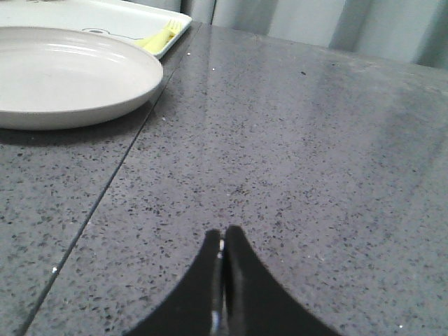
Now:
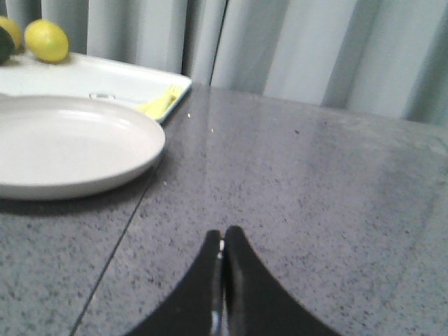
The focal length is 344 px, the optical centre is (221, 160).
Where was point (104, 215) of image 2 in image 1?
[99, 146]
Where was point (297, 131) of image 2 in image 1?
[303, 72]
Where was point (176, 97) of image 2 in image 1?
[174, 34]
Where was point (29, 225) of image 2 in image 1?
[19, 154]
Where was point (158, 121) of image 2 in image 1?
[156, 56]
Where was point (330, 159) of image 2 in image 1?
[337, 100]
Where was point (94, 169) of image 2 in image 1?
[88, 101]
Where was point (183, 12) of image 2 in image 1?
out of view
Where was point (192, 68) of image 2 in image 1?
[192, 7]
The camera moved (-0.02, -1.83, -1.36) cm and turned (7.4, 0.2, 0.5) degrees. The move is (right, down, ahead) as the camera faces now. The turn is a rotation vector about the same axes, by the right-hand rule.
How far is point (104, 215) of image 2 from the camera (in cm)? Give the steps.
Same point in image 1: (99, 146)
Lens distortion: small
With the camera's turn undone = (99, 146) rotated by (-7.4, -0.2, -0.5) degrees = (97, 192)
Parallax in y = 192 - 215 = -23 px
Pixels from centre = 192 - 160 = 32 px
Depth = (focal length × move down - pixels from centre × move ahead) / parallax = (344 × (-1.83) - 32 × (-1.36)) / (-23) = (-629.52 - (-43.52)) / (-23) = -586 / (-23) = 25.5 cm
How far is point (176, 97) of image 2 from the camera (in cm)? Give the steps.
Same point in image 1: (174, 34)
Lens distortion: small
With the camera's turn undone = (174, 34) rotated by (-7.4, -0.2, -0.5) degrees = (174, 83)
Parallax in y = 83 - 97 = -14 px
Pixels from centre = 83 - 160 = -77 px
Depth = (focal length × move down - pixels from centre × move ahead) / parallax = (344 × (-1.83) - (-77) × (-1.36)) / (-14) = (-629.52 - 104.72) / (-14) = -734.24 / (-14) = 52.4 cm
